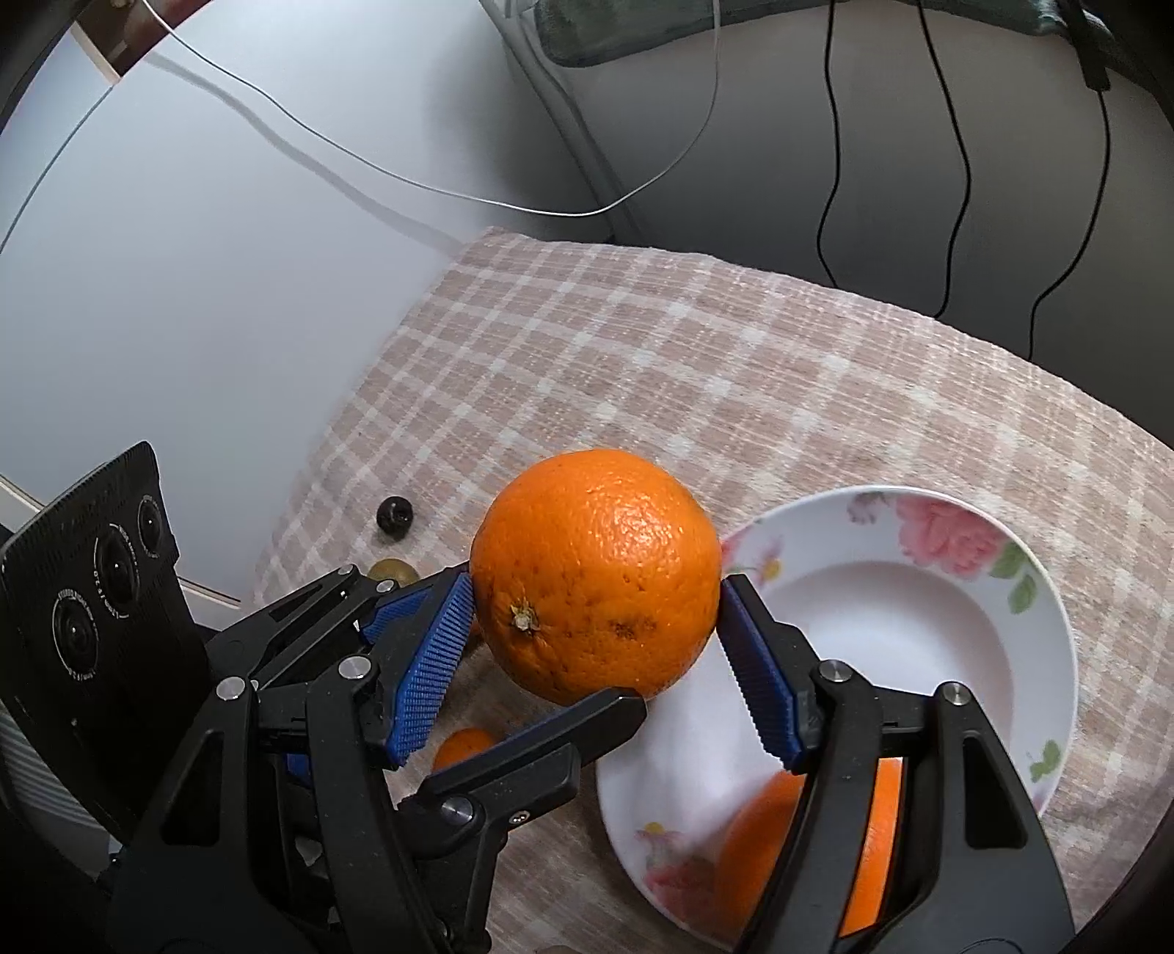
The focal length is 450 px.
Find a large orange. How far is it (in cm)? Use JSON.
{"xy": [596, 558], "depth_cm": 9.7}
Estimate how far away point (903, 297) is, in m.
0.306
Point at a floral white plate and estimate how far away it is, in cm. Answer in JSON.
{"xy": [907, 584], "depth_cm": 13.1}
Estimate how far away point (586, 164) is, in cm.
43.9
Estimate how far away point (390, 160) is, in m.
0.305
